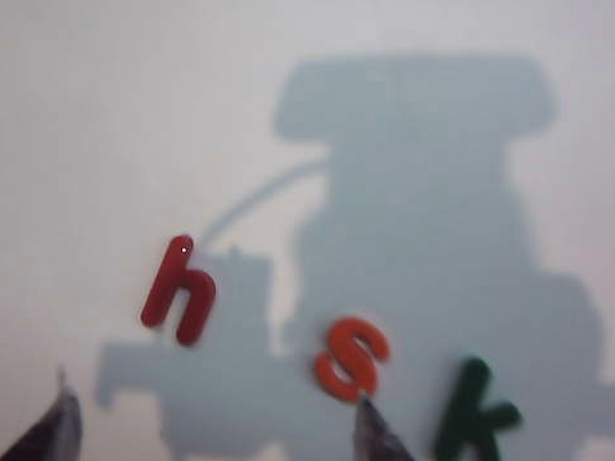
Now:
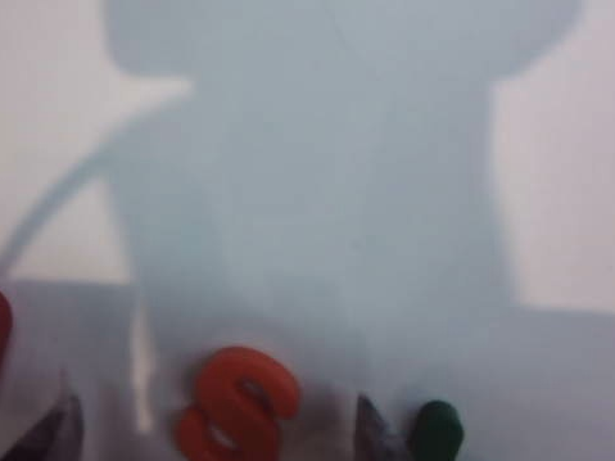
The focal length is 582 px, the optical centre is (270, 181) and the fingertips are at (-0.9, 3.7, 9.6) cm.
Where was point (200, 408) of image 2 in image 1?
[330, 353]
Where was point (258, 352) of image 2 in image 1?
[366, 320]
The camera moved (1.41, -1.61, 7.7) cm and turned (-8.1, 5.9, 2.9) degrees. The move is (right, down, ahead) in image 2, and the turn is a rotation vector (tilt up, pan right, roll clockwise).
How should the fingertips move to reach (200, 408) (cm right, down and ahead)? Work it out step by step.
Match in image 1: (330, 353)
Lens distortion: small
Corrected for the turn = (330, 353) rotated by (8.1, -5.9, -2.9) degrees = (275, 264)
Disparity in y = 264 - 408 = -144 px
Pixels from centre = 264 - 181 = 83 px
Depth = (focal length * move down - pixels from centre * move ahead) / disparity = (582 * (-1.61) - 83 * 7.7) / (-144) = (-937.02 - 639.1) / (-144) = -1576.12 / (-144) = 10.9 cm
Right of the camera = (x - centre x) * depth / focal length = (200 - 270) * 10.9 / 582 = -1.3 cm
Down from the camera = (y - centre y) * depth / focal length = (408 - 181) * 10.9 / 582 = 4.3 cm
From the fingertips = (right, down, depth) - fingertips = (-1.3, 4.3, 10.9) - (-0.9, 3.7, 9.6) = (-0.4, 0.6, 1.3) cm
Would closing now pinch that exact spot? maybe
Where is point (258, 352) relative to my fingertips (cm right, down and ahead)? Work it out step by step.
Match in image 1: (366, 320)
Lens distortion: small
Corrected for the turn = (366, 320) rotated by (8.1, -5.9, -2.9) degrees = (308, 231)
Disparity in y = 231 - 352 = -121 px
Pixels from centre = 231 - 181 = 50 px
Depth = (focal length * move down - pixels from centre * move ahead) / disparity = (582 * (-1.61) - 50 * 7.7) / (-121) = (-937.02 - 385) / (-121) = -1322.02 / (-121) = 10.9 cm
Right of the camera = (x - centre x) * depth / focal length = (258 - 270) * 10.9 / 582 = -0.2 cm
Down from the camera = (y - centre y) * depth / focal length = (352 - 181) * 10.9 / 582 = 3.2 cm
From the fingertips = (right, down, depth) - fingertips = (-0.2, 3.2, 10.9) - (-0.9, 3.7, 9.6) = (0.7, -0.5, 1.3) cm
Would closing now pinch that exact spot? maybe
